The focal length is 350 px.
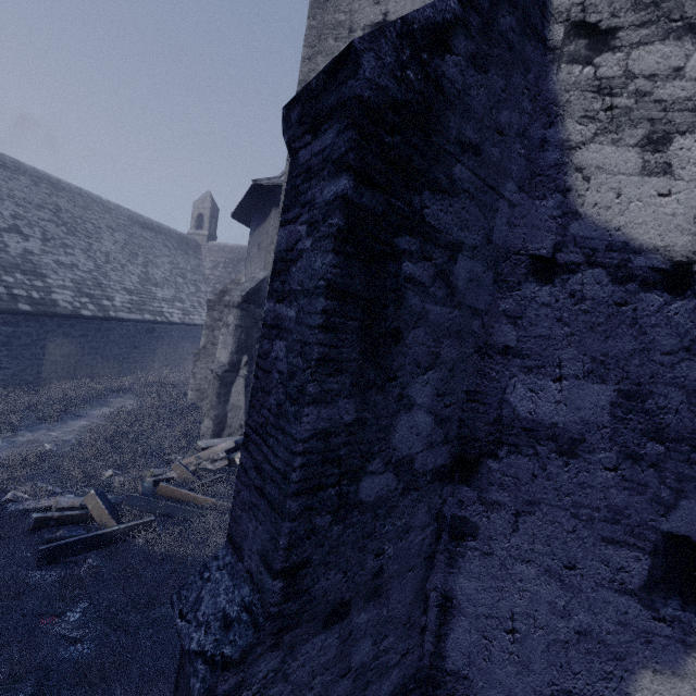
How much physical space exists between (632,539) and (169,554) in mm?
5285

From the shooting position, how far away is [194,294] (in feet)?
69.7

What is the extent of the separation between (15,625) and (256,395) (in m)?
4.13

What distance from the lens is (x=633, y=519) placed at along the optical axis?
2.26 m

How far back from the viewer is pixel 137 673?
3.21m

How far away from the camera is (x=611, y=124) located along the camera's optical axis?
225 centimetres

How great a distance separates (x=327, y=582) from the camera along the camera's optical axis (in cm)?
180

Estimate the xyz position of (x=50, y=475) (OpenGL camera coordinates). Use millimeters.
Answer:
(-5659, -2431, -6621)

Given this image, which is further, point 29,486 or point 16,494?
point 29,486

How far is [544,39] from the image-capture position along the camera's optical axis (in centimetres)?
230

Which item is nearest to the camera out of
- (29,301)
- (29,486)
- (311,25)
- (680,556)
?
(680,556)

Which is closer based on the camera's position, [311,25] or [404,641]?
[404,641]

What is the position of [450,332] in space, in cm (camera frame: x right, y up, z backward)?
(64, 10, -218)

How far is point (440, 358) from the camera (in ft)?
7.11

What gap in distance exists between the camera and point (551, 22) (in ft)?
7.61

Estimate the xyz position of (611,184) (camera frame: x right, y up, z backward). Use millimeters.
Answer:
(1711, 1062, -2258)

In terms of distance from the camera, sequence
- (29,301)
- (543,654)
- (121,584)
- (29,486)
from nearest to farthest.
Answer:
1. (543,654)
2. (121,584)
3. (29,486)
4. (29,301)

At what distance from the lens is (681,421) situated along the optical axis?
219 centimetres

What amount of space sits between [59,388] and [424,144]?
13.6 metres

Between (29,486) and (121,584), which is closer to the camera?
(121,584)

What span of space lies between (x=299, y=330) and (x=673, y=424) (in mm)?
2420

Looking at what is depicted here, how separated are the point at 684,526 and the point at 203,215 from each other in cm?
3139

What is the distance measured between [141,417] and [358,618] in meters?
9.71
